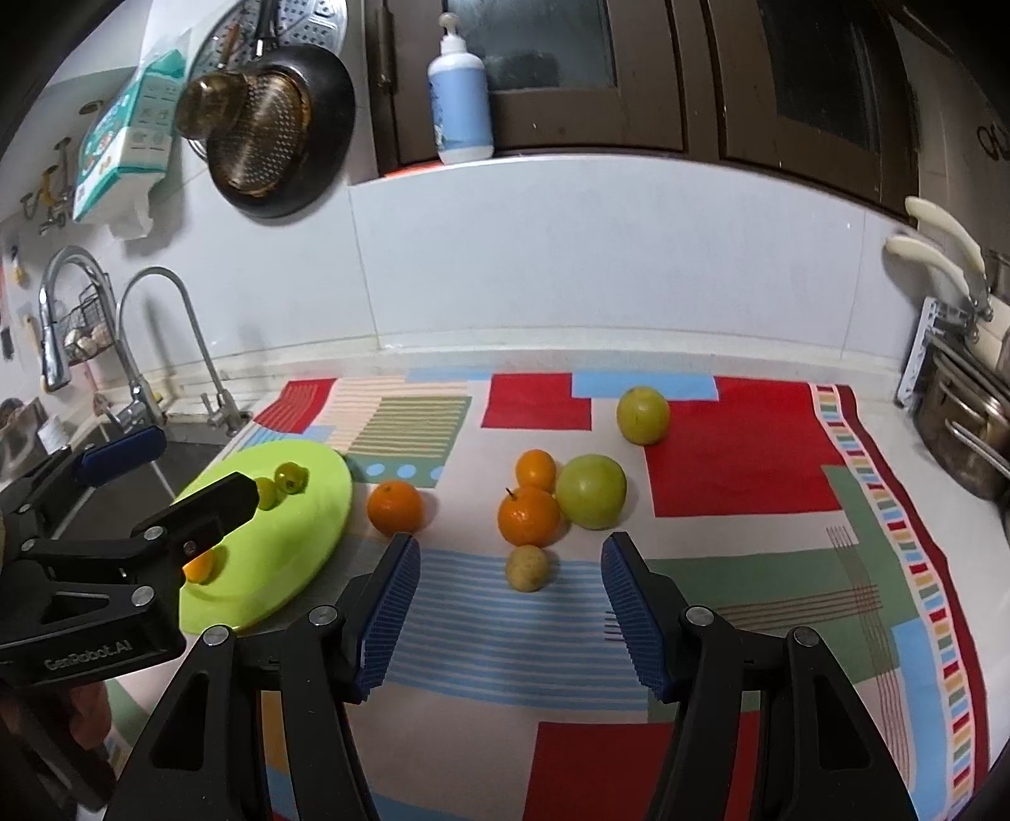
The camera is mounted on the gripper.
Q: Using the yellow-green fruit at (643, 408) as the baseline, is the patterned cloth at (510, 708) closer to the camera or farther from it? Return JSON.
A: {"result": "closer"}
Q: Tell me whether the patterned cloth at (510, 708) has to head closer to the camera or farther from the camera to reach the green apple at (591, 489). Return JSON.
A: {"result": "farther"}
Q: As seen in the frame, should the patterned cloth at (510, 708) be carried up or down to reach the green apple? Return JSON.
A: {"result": "up"}
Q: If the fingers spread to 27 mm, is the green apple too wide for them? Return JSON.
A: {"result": true}
